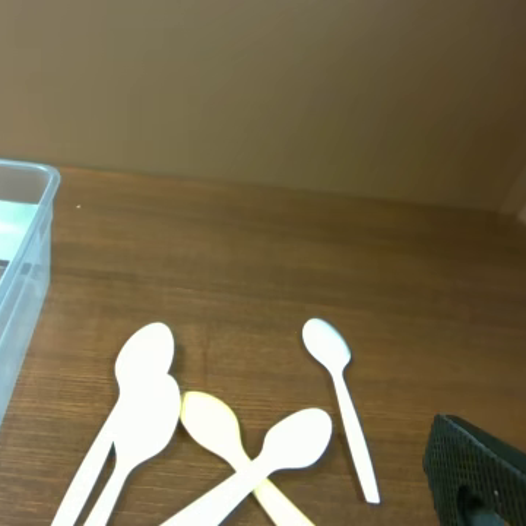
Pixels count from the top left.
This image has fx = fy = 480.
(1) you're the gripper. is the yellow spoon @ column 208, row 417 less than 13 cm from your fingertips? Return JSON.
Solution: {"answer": false}
